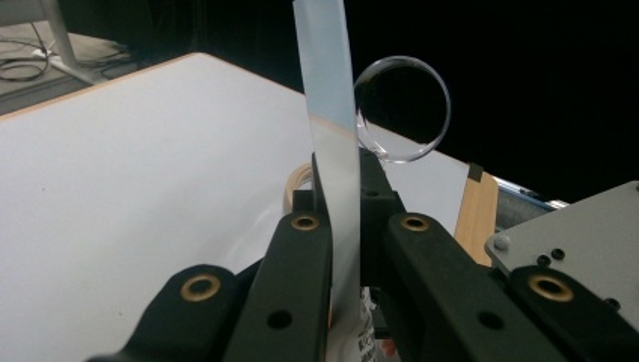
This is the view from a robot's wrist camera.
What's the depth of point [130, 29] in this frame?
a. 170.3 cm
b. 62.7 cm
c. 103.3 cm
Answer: a
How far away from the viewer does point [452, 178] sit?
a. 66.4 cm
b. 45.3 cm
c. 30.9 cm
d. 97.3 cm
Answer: b
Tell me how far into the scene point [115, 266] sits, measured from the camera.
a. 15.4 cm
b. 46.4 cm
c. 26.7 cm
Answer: c
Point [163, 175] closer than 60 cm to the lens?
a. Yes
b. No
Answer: a
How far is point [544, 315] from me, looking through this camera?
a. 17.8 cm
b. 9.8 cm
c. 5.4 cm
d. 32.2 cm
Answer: c
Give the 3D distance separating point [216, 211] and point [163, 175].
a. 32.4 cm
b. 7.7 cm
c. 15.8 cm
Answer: b
